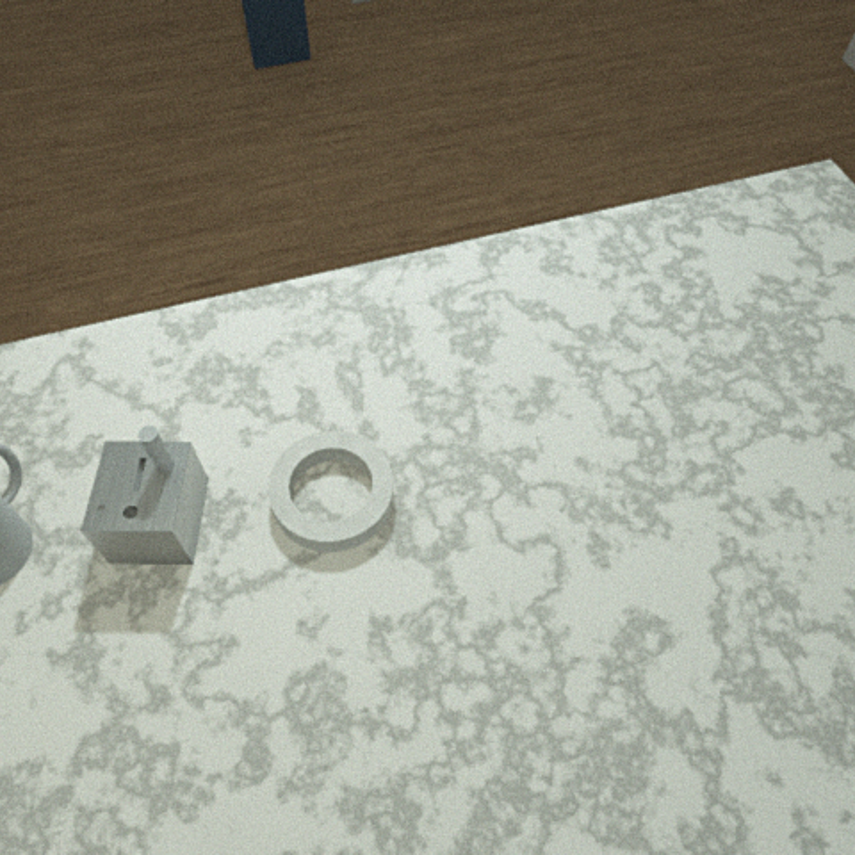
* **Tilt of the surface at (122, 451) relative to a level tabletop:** 0°
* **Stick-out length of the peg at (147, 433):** 5cm
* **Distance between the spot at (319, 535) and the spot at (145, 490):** 15cm
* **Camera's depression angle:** 57°
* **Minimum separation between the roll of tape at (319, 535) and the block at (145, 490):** 6cm
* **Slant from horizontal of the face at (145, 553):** 90°
